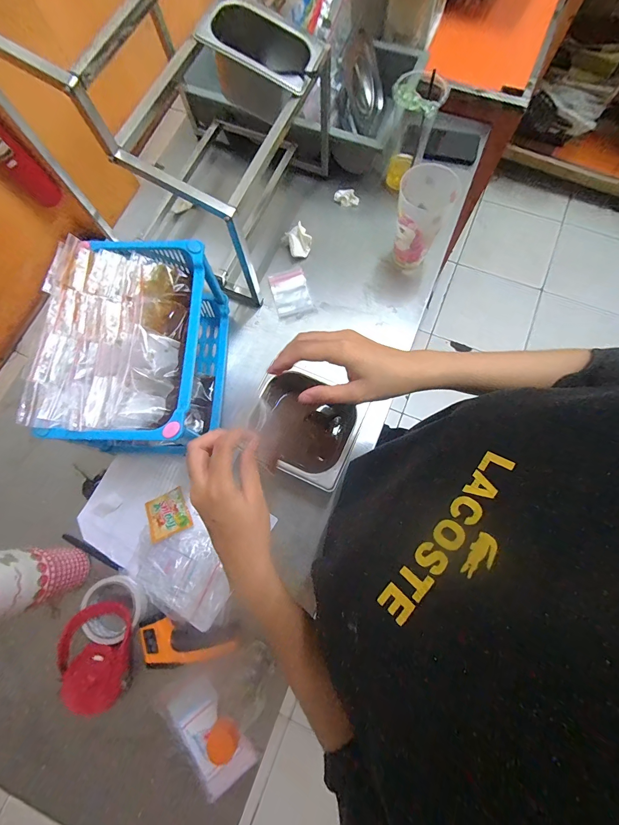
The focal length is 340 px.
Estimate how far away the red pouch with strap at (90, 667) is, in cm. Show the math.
Edges: (94, 604), (94, 716)
Physical size: about 17.4 cm
Size in pixels = 716 - 604 = 112 px
Distance from the camera = focal length * physical size / size in pixels = 340 * 17.4 / 112 = 52.8 cm
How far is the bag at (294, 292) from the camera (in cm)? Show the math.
Edges: (284, 272), (297, 315)
Physical size: about 9.4 cm
Size in pixels = sqrt((297 - 284)^2 + (315 - 272)^2) = 45 px
Distance from the camera = focal length * physical size / size in pixels = 340 * 9.4 / 45 = 71.0 cm
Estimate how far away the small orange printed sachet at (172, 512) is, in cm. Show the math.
Edges: (148, 524), (188, 505)
Physical size: about 7.6 cm
Size in pixels = sqrt((188 - 148)^2 + (524 - 505)^2) = 44 px
Distance from the camera = focal length * physical size / size in pixels = 340 * 7.6 / 44 = 58.7 cm
